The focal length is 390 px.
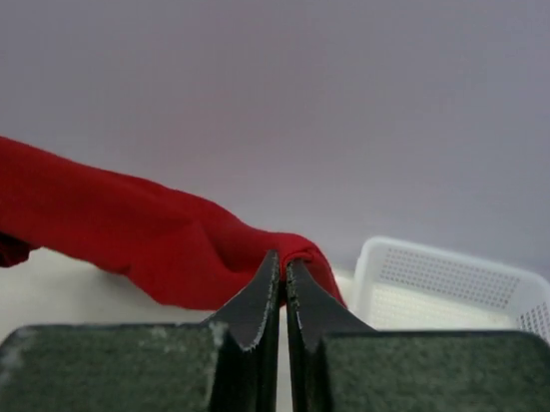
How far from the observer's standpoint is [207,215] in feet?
0.694

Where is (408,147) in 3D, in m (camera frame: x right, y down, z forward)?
(0.214, -0.094, 0.619)

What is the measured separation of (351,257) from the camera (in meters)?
0.826

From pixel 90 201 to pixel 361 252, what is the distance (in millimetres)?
596

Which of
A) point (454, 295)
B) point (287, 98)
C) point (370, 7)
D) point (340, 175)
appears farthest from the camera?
point (454, 295)

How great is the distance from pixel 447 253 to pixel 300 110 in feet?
1.299

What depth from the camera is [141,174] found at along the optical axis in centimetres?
81.2

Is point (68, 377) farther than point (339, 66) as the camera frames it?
No

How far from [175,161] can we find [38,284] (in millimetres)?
379

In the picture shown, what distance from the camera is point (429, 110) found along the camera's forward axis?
56.7cm

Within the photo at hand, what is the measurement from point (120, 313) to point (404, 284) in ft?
1.851

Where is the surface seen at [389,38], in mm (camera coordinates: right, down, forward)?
(153, -224, 513)

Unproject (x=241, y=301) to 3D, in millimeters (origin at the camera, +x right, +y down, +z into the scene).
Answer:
(-8, 22, 92)

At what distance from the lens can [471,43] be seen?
0.491m

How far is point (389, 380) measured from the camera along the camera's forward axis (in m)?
0.031

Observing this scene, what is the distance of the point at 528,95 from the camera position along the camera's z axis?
51.7 cm

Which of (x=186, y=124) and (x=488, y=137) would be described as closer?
(x=488, y=137)

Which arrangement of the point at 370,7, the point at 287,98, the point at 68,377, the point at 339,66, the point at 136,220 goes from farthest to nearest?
the point at 287,98 > the point at 339,66 > the point at 370,7 > the point at 136,220 > the point at 68,377

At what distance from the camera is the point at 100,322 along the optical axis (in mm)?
747

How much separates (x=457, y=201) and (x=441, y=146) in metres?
0.118

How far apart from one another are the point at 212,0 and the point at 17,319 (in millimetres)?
672

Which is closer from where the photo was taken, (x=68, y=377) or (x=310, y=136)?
(x=68, y=377)

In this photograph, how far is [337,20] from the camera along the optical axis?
20.23 inches
